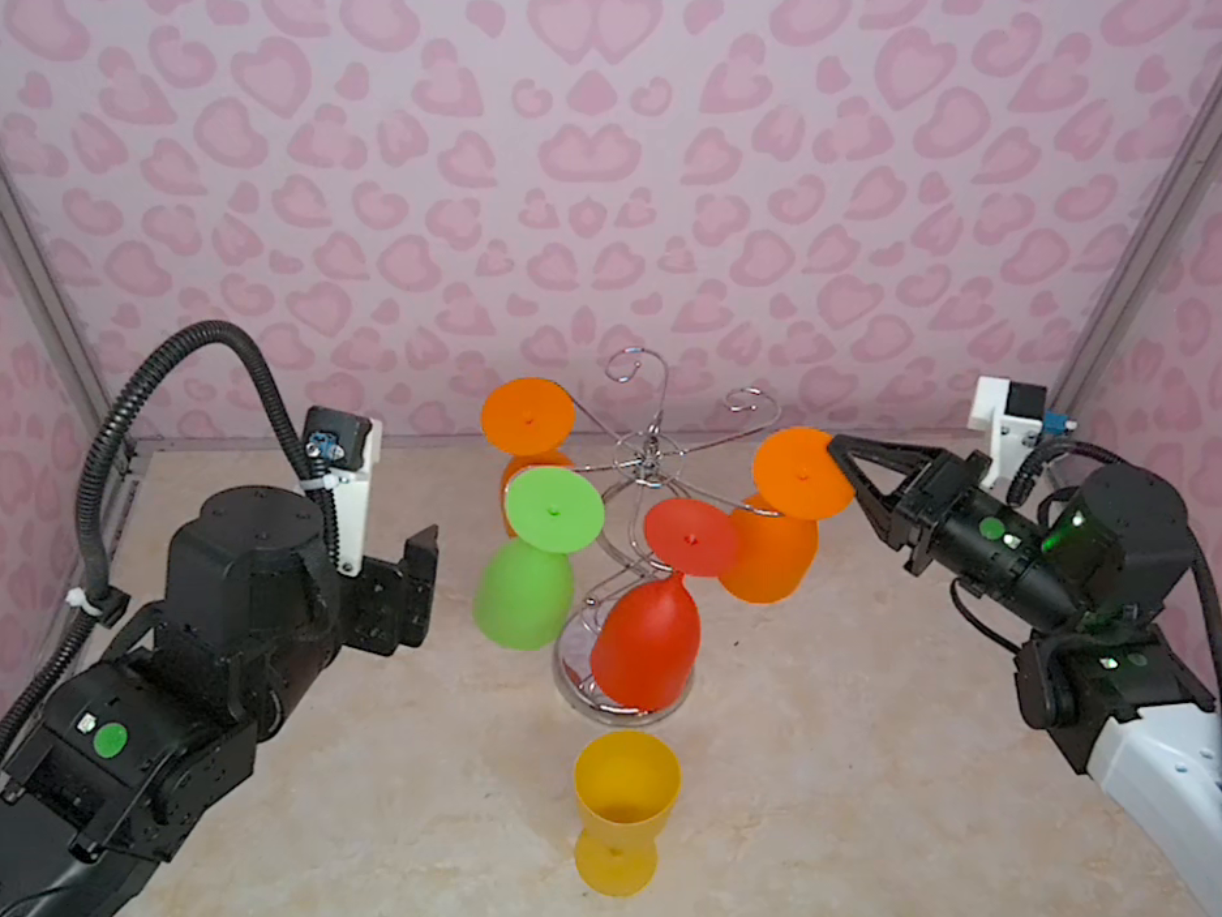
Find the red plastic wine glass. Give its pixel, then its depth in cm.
(643, 650), 77.1 cm
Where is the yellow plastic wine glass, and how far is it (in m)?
(626, 793), 0.850 m
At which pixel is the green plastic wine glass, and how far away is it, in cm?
(522, 585), 79.4 cm
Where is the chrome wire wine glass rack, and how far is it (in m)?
(647, 471), 0.774 m
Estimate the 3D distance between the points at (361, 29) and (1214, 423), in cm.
92.3
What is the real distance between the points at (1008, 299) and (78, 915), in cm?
109.7
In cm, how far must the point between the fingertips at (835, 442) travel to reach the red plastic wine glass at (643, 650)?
21.6
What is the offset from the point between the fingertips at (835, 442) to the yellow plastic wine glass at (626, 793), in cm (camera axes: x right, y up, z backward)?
-14.1, -29.5, -13.2
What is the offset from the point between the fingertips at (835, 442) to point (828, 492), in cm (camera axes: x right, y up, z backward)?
-0.9, -3.7, 1.5
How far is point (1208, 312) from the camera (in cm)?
98.9
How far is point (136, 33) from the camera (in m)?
0.882
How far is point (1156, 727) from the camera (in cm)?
54.1
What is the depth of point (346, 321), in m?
1.131
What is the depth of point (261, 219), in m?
1.029
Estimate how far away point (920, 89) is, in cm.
93.1
